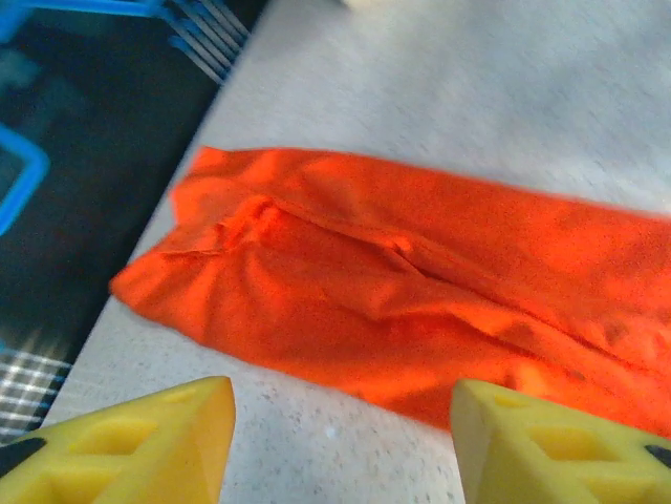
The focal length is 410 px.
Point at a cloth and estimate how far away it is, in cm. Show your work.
Pixel: (381, 280)
Opposite edges: (381, 406), (430, 171)
Size in pixels = sqrt((430 - 381)^2 + (406 - 171)^2) = 240 px
Physical size: about 19.2 cm
Depth = focal length * physical size / size in pixels = 410 * 19.2 / 240 = 32.8 cm
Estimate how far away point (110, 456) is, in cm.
6.0
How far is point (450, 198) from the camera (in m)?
0.32
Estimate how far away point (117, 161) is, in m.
0.58
